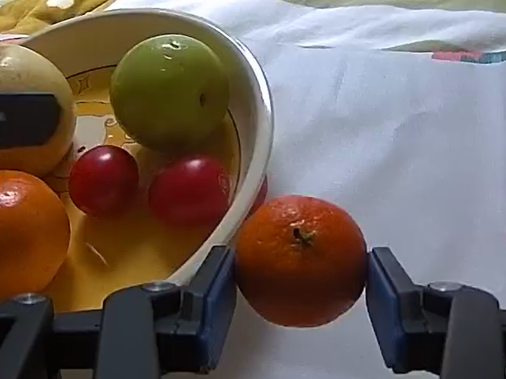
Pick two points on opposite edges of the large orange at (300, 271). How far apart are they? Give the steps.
Real span ≈ 3.1 cm
Opposite edges: (300, 196), (300, 326)
Span in the image = 326 - 196 = 130 px
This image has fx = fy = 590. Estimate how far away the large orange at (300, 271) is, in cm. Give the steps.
Depth = focal length · real span / span in the image = 590 · 3.1 / 130 = 14.1 cm
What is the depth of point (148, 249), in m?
0.240
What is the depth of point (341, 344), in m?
0.208
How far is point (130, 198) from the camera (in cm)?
24.7
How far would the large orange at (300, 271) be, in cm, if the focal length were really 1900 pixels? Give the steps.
Depth = focal length · real span / span in the image = 1900 · 3.1 / 130 = 45.3 cm
